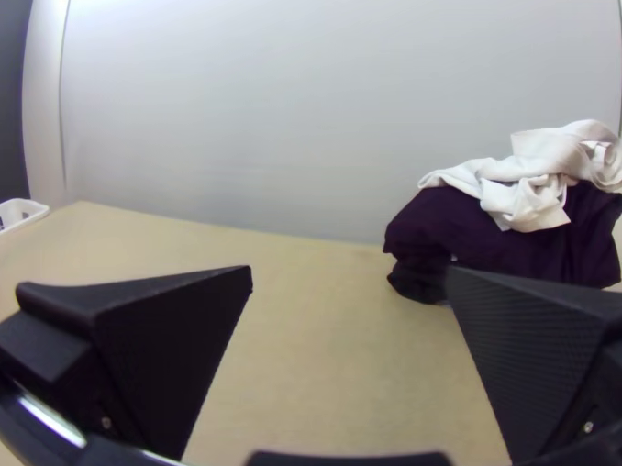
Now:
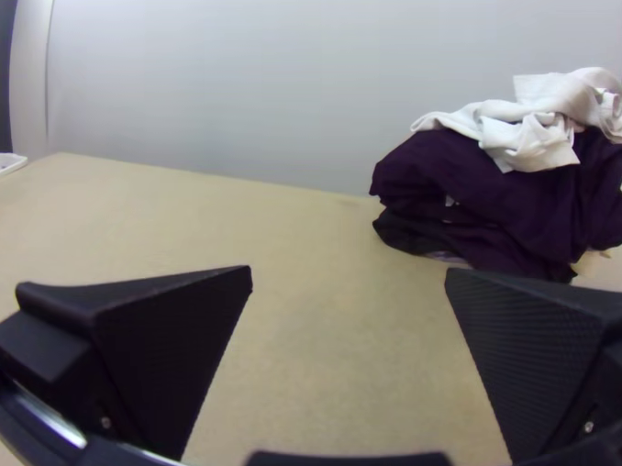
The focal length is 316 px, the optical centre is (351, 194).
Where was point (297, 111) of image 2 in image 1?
[311, 164]
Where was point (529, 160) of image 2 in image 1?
[524, 223]
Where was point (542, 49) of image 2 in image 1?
[541, 87]
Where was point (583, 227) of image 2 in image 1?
[574, 278]
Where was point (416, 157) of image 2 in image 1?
[423, 219]
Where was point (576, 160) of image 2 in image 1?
[567, 220]
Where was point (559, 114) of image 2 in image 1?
[552, 175]
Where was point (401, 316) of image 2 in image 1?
[413, 364]
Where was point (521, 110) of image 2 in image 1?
[518, 173]
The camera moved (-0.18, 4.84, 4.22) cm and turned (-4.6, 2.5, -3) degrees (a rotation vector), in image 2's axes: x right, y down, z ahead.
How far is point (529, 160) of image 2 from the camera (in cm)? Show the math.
Same point in image 1: (524, 223)
Lens distortion: too large to triangulate
Estimated depth ~ 26.6 cm
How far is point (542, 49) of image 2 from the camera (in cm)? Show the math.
Same point in image 1: (541, 87)
Lens distortion: too large to triangulate
Estimated depth ~ 53.1 cm
